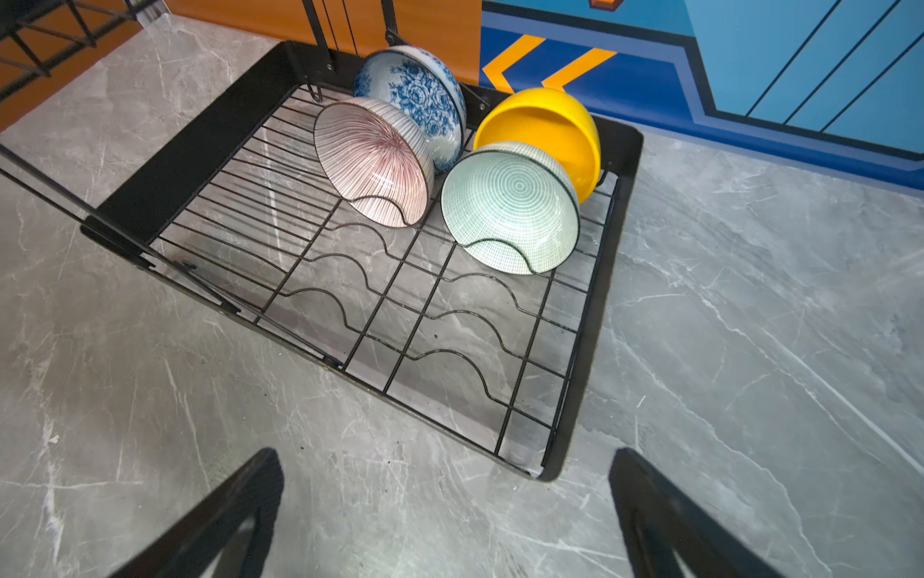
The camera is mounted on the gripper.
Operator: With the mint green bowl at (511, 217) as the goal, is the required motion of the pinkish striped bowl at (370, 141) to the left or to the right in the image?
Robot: Right
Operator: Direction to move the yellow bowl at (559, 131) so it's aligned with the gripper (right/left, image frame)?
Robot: Left
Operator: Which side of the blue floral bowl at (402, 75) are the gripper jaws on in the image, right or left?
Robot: Right
